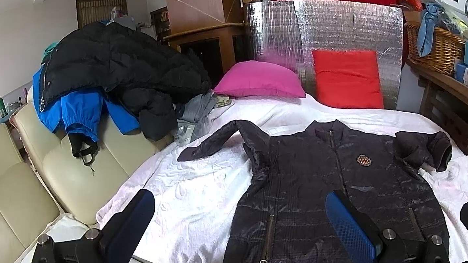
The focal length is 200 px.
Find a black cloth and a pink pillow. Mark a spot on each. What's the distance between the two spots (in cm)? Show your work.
Black cloth: pixel (281, 226), depth ≈ 37.6 cm
Pink pillow: pixel (251, 77), depth ≈ 87.8 cm
Difference across the image ≈ 44.1 cm
Depth difference = 87.8 - 37.6 = 50.2 cm
Straight-line distance = sqrt(difference across the image^2 + depth difference^2) = sqrt(44.1^2 + 50.2^2) = 66.8 cm
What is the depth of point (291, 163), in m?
0.569
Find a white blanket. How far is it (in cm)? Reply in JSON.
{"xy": [197, 195], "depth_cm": 52.7}
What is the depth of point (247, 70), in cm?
91.5
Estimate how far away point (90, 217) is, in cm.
47.8
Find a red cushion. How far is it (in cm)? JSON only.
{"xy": [348, 80], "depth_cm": 98.6}
